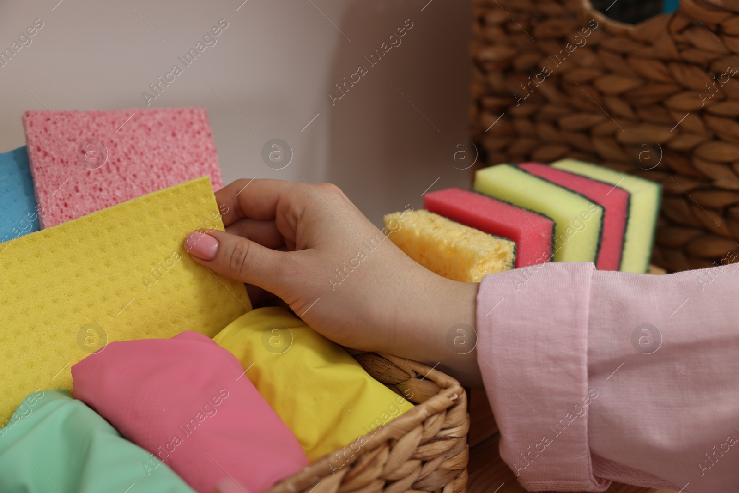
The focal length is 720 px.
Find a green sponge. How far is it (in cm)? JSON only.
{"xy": [551, 205], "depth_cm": 53.5}
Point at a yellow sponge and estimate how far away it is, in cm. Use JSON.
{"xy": [450, 246], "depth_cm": 49.1}
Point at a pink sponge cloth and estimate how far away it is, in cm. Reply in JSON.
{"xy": [114, 156], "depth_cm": 48.7}
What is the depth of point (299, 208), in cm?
45.0
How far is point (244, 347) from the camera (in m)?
0.414
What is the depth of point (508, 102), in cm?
68.4
